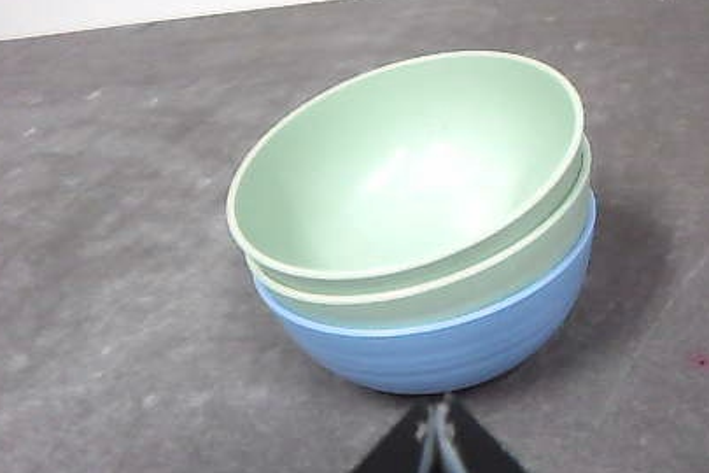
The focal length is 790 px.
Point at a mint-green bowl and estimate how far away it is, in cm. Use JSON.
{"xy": [421, 165], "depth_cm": 36.8}
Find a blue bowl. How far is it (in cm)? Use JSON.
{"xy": [456, 352], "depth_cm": 26.7}
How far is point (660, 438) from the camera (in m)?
0.27
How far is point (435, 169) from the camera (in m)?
0.37
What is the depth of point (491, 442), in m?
0.11
